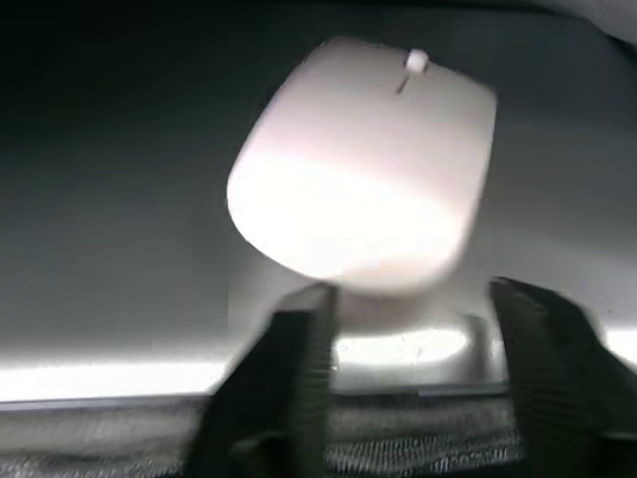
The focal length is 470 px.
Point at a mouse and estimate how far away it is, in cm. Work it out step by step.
Location: (363, 168)
Edges: (251, 132), (480, 195)
Span in pixels = √((480 − 251)² + (195 − 132)²) = 238 px
Real span ≈ 5.3 cm
Depth = focal length × real span ÷ span in pixels = 470 × 5.3 ÷ 238 = 10.5 cm
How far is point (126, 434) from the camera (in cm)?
10.1
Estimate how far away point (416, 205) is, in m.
0.096
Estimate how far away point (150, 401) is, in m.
0.104
